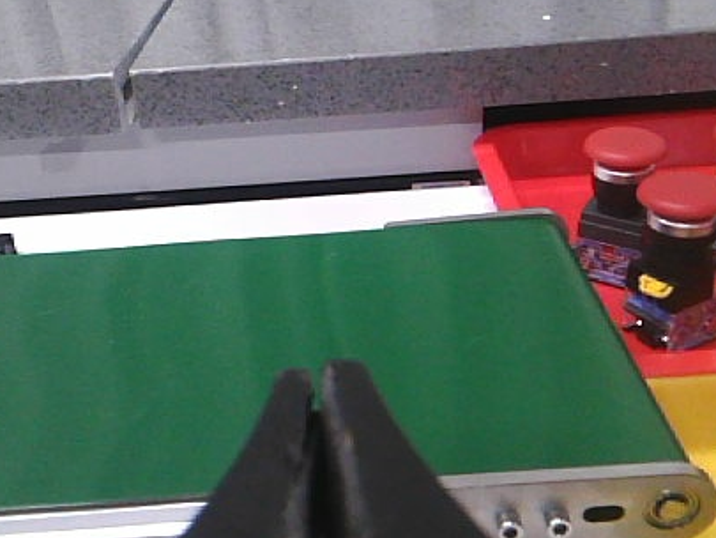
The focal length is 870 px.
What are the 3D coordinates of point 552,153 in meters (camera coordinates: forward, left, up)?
(0.558, -0.124, 0.074)

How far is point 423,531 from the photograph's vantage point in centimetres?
7.7

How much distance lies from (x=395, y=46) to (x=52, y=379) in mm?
306

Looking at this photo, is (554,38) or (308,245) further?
(554,38)

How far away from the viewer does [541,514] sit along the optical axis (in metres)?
0.26

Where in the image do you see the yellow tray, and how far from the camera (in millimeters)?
[706,418], 357 millimeters

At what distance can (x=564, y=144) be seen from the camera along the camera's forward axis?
0.56 meters

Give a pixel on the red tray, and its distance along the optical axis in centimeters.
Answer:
(541, 176), 56.6 centimeters

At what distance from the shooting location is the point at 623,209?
1.431ft

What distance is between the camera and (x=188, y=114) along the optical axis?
0.53 meters

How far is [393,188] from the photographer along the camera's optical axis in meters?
0.58

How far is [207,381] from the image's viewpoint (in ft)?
0.99

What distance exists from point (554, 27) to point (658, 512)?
351 mm

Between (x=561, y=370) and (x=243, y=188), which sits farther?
(x=243, y=188)

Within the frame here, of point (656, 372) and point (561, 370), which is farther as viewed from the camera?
point (656, 372)

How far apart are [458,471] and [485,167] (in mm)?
290

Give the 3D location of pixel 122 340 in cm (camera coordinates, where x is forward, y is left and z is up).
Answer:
(32.5, 8.8, -2.7)

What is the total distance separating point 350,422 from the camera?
0.317 feet

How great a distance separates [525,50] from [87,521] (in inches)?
14.65
